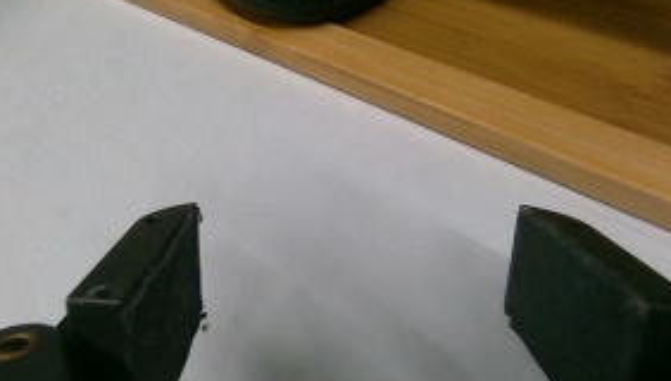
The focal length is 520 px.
- camera to point column 648, row 172 distance pls
- Somewhere near 0.141 metres.
- Please determine whether point column 205, row 325 is closer to the camera than point column 538, row 163.
- yes
- How far back from the lens is point column 481, row 275?
- That's 0.134 metres.
- Which of point column 281, row 103 and point column 360, row 315 is at the front, depth-wise?
- Point column 360, row 315 is the nearer one.
